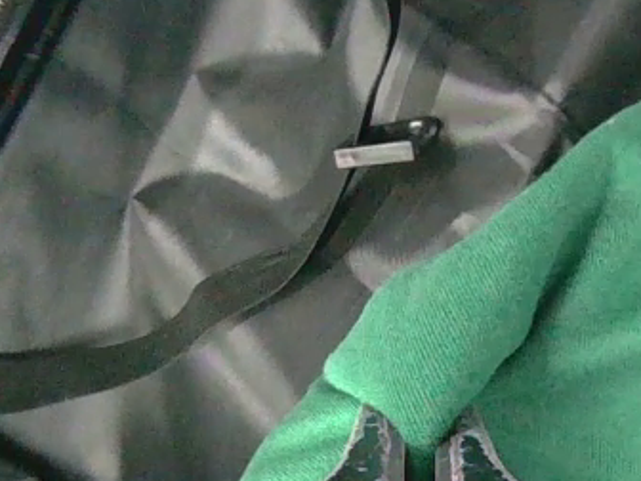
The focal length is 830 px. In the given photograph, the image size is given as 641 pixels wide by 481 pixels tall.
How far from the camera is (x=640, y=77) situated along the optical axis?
0.260 metres

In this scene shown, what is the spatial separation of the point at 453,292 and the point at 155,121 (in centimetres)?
20.7

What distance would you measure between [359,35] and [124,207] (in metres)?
0.109

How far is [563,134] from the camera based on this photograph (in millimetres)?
261

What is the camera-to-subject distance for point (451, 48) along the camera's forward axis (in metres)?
0.290

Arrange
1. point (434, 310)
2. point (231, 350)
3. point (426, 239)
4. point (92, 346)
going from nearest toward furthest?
1. point (434, 310)
2. point (426, 239)
3. point (231, 350)
4. point (92, 346)

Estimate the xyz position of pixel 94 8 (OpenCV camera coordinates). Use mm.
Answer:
(-70, -73, 283)

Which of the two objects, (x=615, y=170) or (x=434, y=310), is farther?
(x=615, y=170)

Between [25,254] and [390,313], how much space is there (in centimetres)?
20.8

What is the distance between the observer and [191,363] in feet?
1.005

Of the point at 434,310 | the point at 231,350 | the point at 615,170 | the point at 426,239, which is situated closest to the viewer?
the point at 434,310

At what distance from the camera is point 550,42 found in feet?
0.898

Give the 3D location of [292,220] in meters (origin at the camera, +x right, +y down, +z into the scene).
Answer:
(-0.009, -0.007, 0.310)

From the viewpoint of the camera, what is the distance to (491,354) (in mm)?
130

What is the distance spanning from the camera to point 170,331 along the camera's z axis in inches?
12.05

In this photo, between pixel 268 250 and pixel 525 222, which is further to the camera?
pixel 268 250

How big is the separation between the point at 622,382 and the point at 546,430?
0.018 m

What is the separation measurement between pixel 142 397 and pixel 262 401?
58 millimetres

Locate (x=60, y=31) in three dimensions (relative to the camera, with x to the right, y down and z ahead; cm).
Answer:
(-8.0, -6.4, 27.9)

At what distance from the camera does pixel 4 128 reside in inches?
11.01

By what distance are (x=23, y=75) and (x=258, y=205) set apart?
0.290 feet

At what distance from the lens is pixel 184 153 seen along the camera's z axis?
12.75 inches

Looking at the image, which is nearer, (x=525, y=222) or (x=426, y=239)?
(x=525, y=222)
